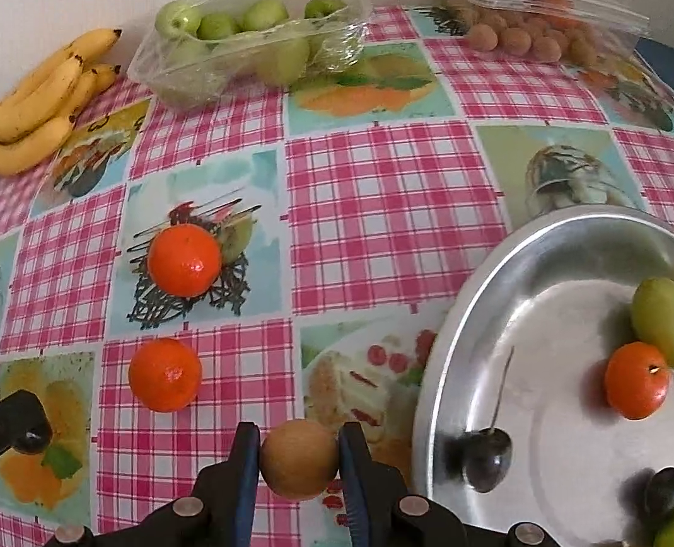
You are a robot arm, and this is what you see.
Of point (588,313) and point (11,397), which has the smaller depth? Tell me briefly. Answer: Pretty sure it's point (11,397).
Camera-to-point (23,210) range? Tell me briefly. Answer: 10.8 inches from the camera.
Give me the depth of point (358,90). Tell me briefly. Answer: 10.3 inches, roughly.
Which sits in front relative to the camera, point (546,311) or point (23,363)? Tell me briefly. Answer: Point (546,311), I think.
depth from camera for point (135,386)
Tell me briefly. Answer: Point (135,386) sits about 6.2 inches away.
